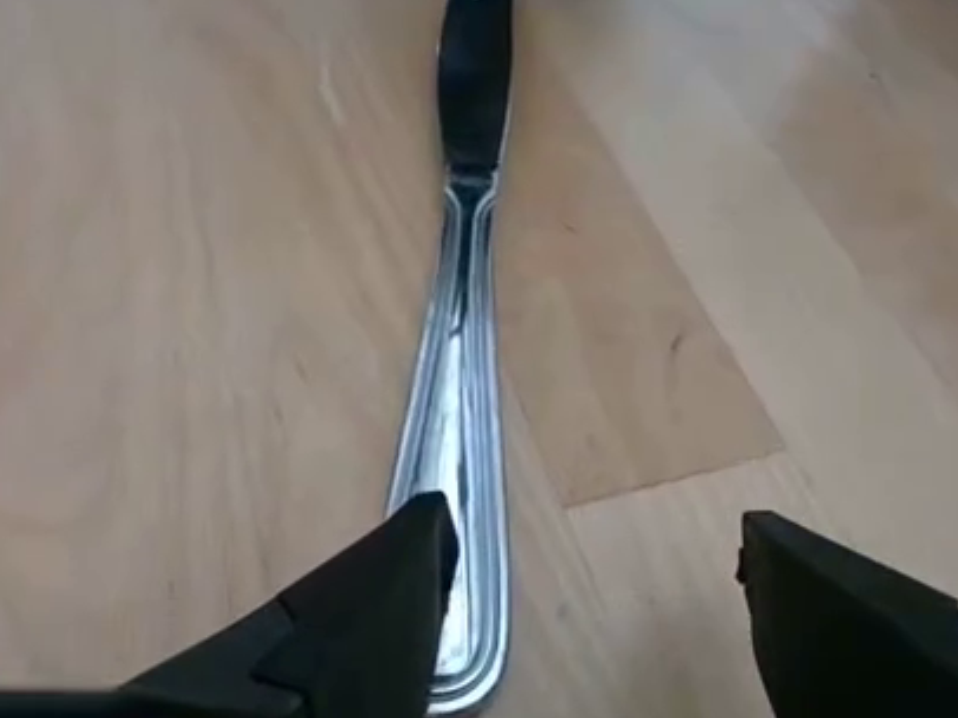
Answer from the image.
Approach-axis distance from fingertips to the blade @ 482,57, please. Report lengths in cm. Digits only. 10.7
In which lateral direction, left or right, does the blade @ 482,57 sit relative to the gripper? left
How far does the arm still need to advance before the fingertips are even with the silverware? Report lengths in cm. Digits only. 3.0
For alignment with the silverware, how should the TCP move across and up or down in its own frame? Report lengths in cm. Digits only. Positive means left and down. 2.3, -0.2
